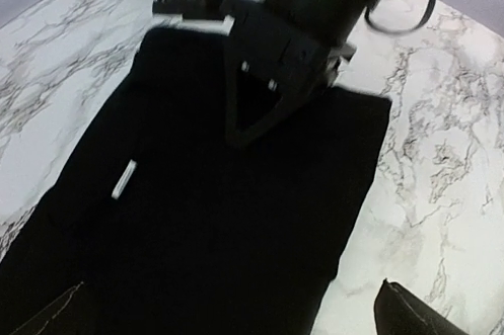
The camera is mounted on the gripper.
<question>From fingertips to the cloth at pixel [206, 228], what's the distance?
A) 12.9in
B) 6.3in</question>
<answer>B</answer>
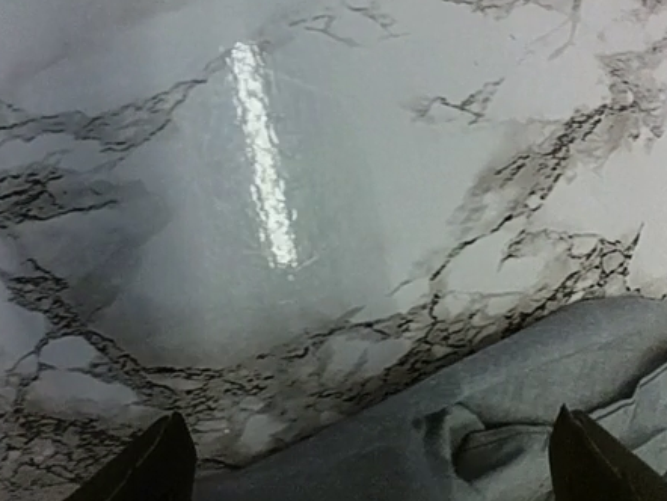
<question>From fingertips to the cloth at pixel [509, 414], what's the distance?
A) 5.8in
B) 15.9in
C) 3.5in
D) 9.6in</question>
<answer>C</answer>
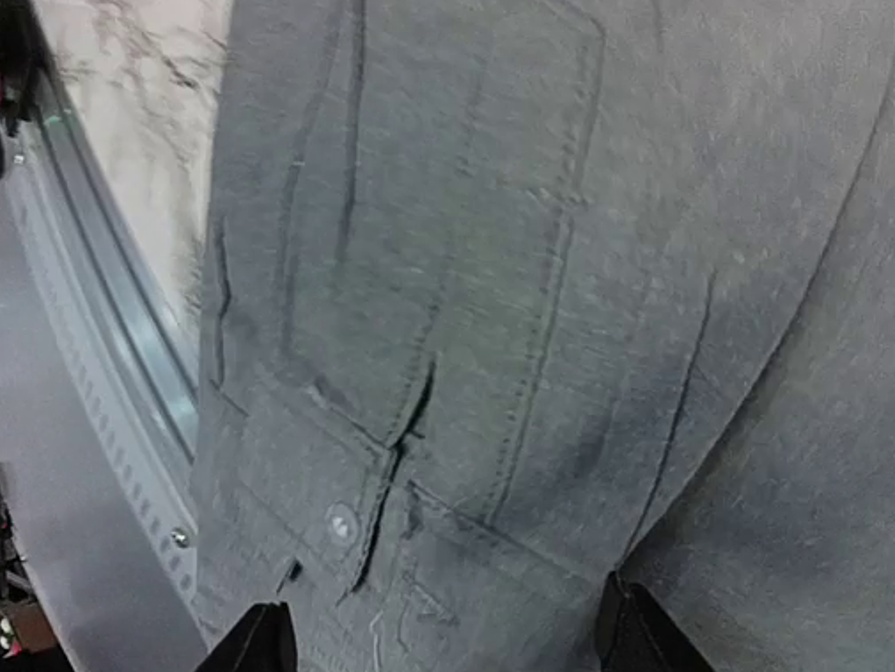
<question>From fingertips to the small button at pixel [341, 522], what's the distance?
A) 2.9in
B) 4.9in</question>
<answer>A</answer>
